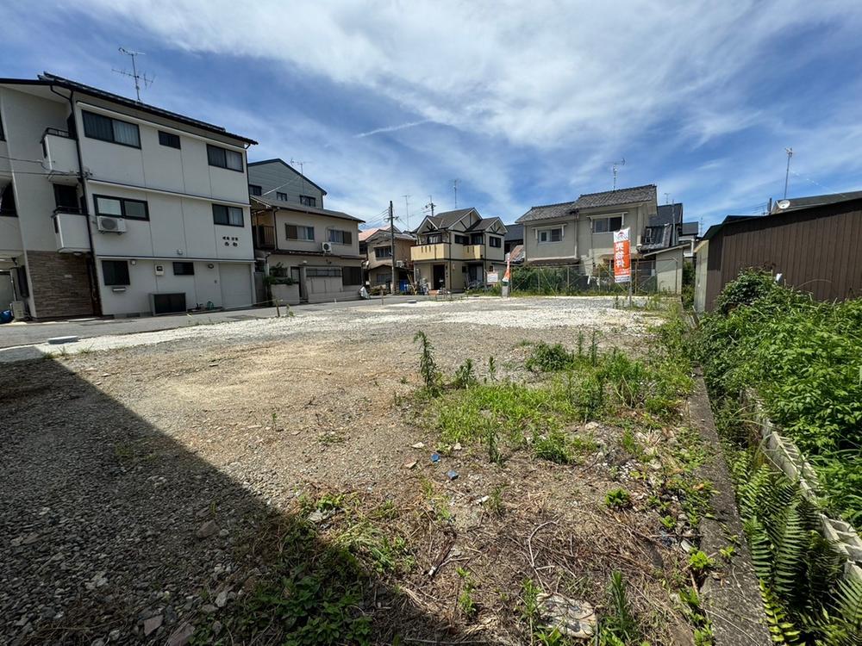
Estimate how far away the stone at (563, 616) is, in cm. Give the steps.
Edges: (536, 607), (597, 624)
Real size ~ 23.6 cm
Apparent size = sqrt((597 - 536)**2 + (624 - 607)**2) = 63 px
Focal length ~ 370 px
Depth = focal length * real size / apparent size = 370 * 23.6 / 63 = 138.6 cm
